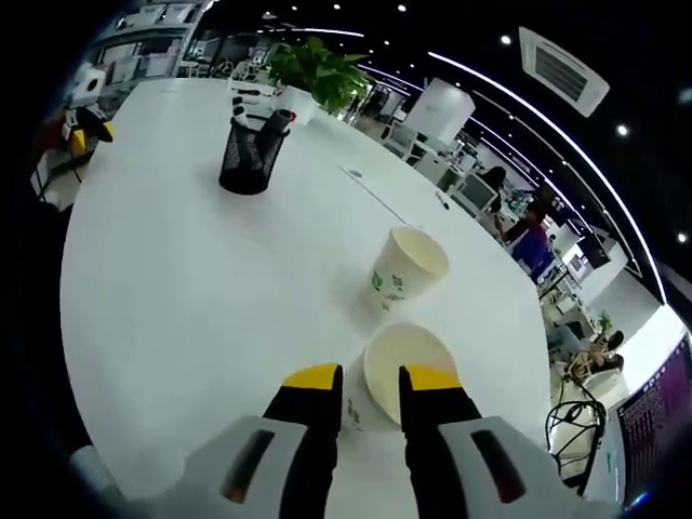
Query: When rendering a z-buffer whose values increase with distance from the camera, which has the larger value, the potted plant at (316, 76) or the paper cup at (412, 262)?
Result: the potted plant
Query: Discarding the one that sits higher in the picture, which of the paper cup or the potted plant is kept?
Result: the paper cup
